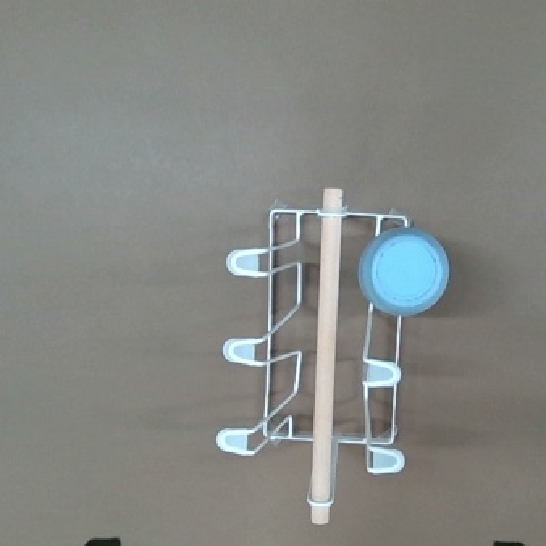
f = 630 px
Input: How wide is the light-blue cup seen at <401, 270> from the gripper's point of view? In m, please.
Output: The light-blue cup seen at <401, 270>: about 0.066 metres.
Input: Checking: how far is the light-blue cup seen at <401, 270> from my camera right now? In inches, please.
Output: Approximately 17.9 inches.
